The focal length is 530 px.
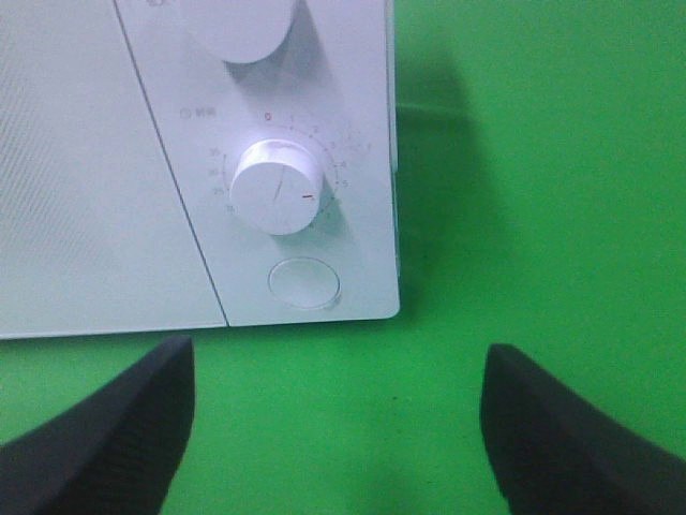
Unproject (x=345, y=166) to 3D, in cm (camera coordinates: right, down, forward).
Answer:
(0.1, -2.9, 22.1)

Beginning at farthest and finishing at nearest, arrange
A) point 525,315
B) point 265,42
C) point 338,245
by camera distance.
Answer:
point 525,315, point 338,245, point 265,42

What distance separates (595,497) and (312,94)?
163mm

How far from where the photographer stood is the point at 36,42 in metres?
0.197

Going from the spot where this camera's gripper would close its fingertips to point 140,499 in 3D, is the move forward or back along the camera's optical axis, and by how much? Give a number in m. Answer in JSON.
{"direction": "back", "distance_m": 0.031}

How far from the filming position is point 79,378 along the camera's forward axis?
0.956ft

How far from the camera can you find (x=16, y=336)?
11.64 inches

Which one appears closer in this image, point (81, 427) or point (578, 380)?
point (81, 427)

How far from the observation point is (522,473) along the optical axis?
3.88 inches

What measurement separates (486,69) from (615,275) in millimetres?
305

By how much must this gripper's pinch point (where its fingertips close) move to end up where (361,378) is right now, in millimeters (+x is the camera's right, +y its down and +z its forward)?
(9, 40, 154)

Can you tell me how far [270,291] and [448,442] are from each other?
0.109 m

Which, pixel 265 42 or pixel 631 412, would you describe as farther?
pixel 631 412

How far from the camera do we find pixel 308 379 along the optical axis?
27.7 centimetres

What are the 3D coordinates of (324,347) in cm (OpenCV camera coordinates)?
(-1.1, 5.9, 29.1)

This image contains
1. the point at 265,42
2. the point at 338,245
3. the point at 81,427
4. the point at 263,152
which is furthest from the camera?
the point at 338,245

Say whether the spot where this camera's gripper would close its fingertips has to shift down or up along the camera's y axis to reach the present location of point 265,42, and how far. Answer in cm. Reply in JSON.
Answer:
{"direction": "up", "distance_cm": 9.5}

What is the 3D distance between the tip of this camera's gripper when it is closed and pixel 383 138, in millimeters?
118

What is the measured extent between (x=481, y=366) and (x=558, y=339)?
45mm

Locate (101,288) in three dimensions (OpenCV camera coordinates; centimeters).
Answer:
(-12.2, 2.5, 27.3)

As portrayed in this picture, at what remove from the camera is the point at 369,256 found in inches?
9.86

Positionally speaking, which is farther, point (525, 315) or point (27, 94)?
point (525, 315)

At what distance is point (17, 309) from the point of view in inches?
11.14

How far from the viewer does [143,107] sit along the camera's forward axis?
210mm

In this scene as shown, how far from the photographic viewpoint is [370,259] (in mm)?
251

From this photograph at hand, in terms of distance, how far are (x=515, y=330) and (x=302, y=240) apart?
5.05 inches

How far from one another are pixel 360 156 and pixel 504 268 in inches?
5.90
